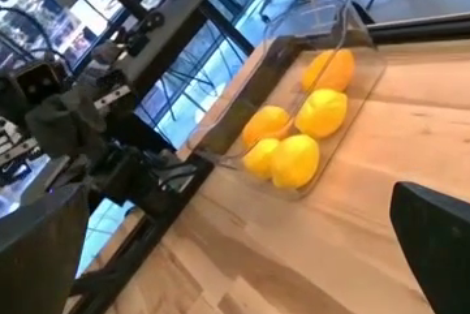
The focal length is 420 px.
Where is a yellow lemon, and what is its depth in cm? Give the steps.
Location: (320, 116)
Edges: (311, 135), (333, 90)
Size in the image = √((333 − 311)² + (135 − 90)²) = 50 px
Physical size ≈ 6.1 cm
Distance = focal length × physical size ÷ size in the image = 420 × 6.1 ÷ 50 = 51.2 cm
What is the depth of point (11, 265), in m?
0.07
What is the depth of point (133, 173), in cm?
66.2
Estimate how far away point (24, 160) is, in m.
0.47
